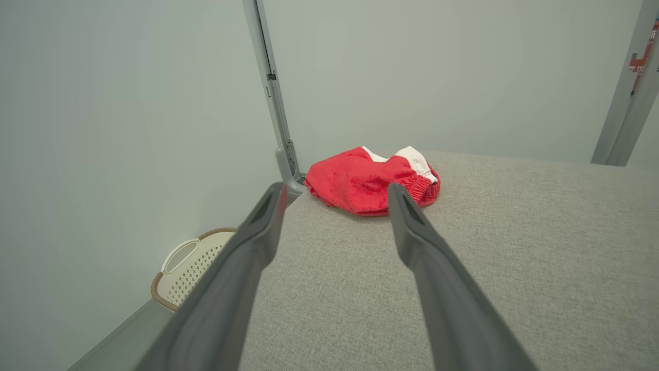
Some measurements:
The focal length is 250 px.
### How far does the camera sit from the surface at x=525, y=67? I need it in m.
0.584

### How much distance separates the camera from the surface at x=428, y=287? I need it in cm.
7.0

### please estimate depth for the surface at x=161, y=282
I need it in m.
0.581

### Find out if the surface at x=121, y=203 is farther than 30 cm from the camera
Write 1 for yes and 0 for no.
1

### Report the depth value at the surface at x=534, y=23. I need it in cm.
53.9

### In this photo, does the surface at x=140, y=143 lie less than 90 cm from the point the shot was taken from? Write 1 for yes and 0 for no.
1

